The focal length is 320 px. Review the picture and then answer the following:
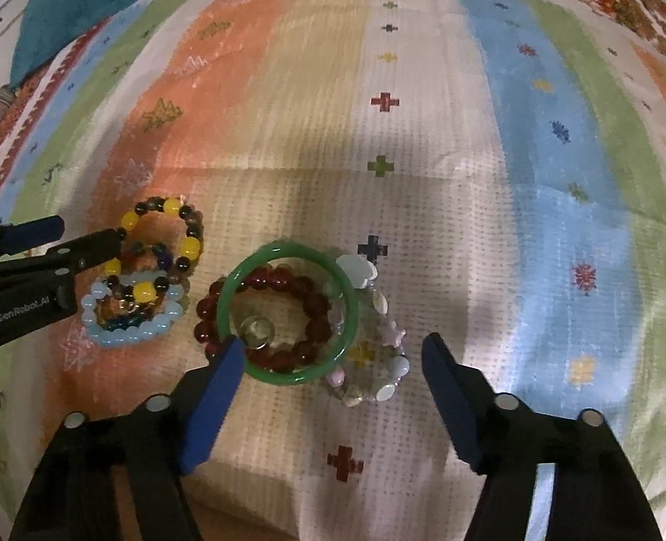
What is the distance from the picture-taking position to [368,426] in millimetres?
142

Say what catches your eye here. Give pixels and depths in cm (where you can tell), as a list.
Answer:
- pastel bracelet [375,354]
- cloth [442,144]: 18.5 cm
- green bangle [288,313]

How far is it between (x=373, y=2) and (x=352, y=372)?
14.01 inches

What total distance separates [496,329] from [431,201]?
0.081 m

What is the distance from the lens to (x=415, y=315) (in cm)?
15.7

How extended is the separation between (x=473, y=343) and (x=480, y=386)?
72mm

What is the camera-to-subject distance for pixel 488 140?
0.183 metres

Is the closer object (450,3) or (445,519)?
(445,519)

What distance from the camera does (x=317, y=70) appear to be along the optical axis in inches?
8.59

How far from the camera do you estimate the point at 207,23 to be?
264mm

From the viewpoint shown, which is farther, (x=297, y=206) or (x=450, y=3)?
(x=450, y=3)

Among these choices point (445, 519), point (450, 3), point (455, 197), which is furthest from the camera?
point (450, 3)

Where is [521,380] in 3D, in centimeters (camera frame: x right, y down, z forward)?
(10.1, 6.0, 14.0)

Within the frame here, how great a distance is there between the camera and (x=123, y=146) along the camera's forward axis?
0.217 metres

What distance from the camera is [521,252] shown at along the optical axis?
0.159 metres

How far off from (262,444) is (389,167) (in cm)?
17.4

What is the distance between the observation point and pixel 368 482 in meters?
0.132

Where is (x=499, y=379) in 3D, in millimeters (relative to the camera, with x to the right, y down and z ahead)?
(87, 57, 142)
